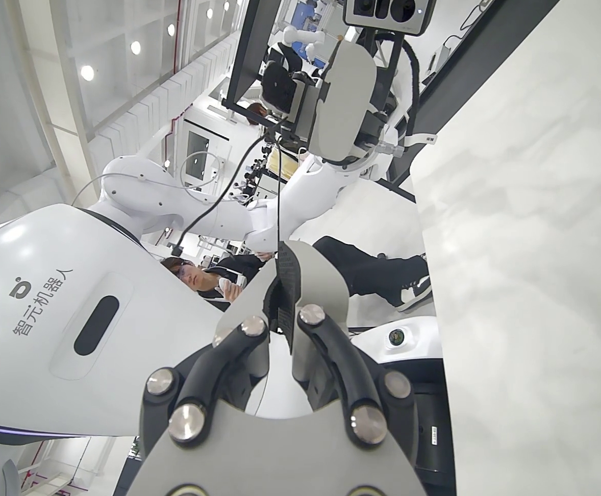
farther from camera: the spot at 100,240 or the spot at 67,26?
Answer: the spot at 67,26
So is the spot at 373,226 further from the camera than 4 m, would you say?
Answer: no
depth of the spot at 110,443
In m, please.
Answer: 3.45 m
Which sits further from the lens, the spot at 500,488 or the spot at 150,33?
Answer: the spot at 150,33
Is the spot at 96,156 out past 1.3 m from the camera?
Answer: yes
distance the spot at 100,240 and the spot at 110,443
In m, please.
Answer: 5.06 m
For the log: distance between the spot at 67,26 and the spot at 373,226 in m?
Answer: 3.24 m
What's the 3D distance the spot at 500,488 to the spot at 150,33 in m?
Answer: 4.58 m
